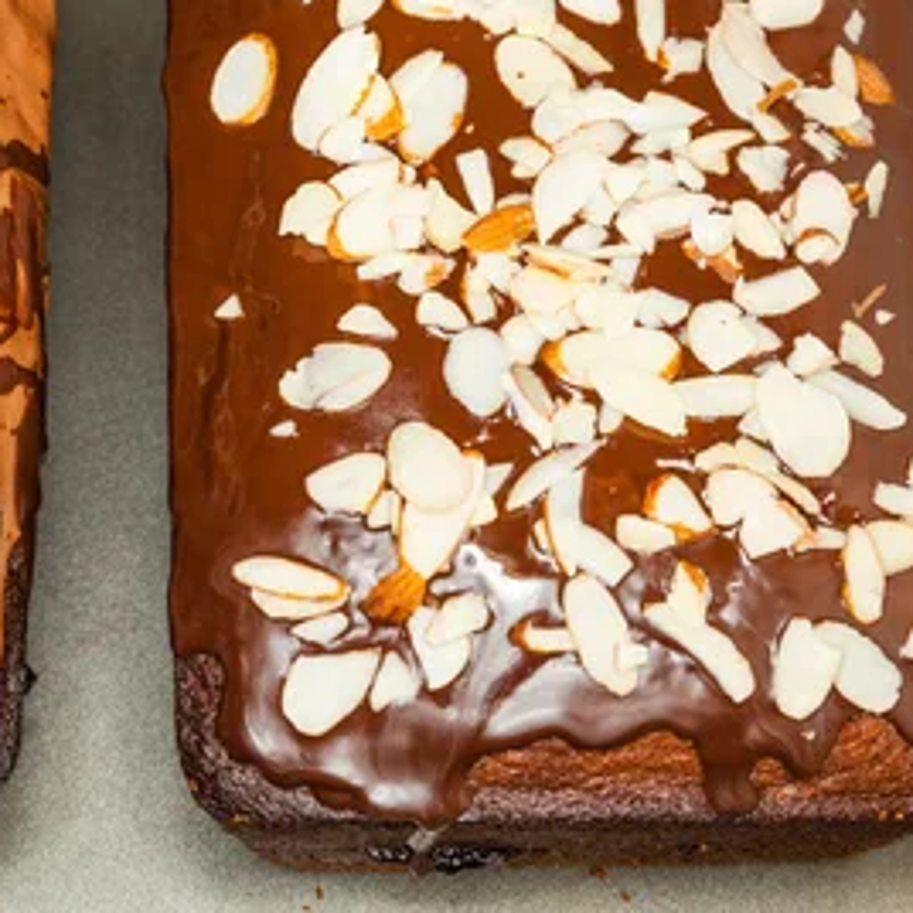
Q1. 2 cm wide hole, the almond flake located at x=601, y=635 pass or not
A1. yes

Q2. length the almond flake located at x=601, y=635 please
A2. Best guess, 1.8 cm.

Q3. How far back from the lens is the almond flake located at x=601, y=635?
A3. The depth is 39.0 cm.

